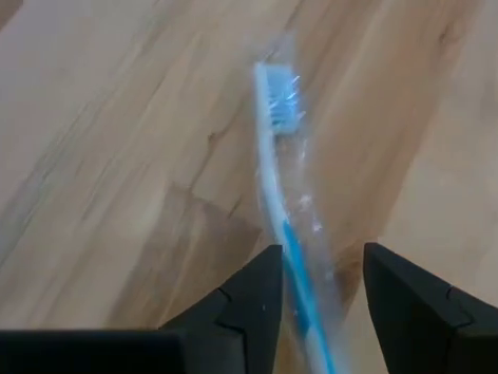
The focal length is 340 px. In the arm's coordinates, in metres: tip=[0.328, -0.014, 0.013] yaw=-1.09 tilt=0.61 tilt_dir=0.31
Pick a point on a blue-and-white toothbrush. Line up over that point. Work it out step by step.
Blue-and-white toothbrush: pixel (278, 206)
Where the gripper would land: (314, 257)
Offset right in the image ≈ -0.015 m
Offset up in the image ≈ 0.019 m
Image right, in the arm's axes = (cos(yaw), sin(yaw)) = (cos(-1.09), sin(-1.09)) = (0.462, -0.887)
Image up, in the arm's axes = (-sin(yaw), cos(yaw)) = (0.887, 0.462)
Move = offset right * image right + offset up * image up = -0.015 * (0.462, -0.887) + 0.019 * (0.887, 0.462) = (0.010, 0.022) m
Goal = tip + move = (0.328, -0.014) + (0.010, 0.022) = (0.338, 0.008) m
Distance to move = sqrt(0.010^2 + 0.022^2) = 0.024 m
Lined up already (within 0.02 m)? 0.024 >= 0.02, so no
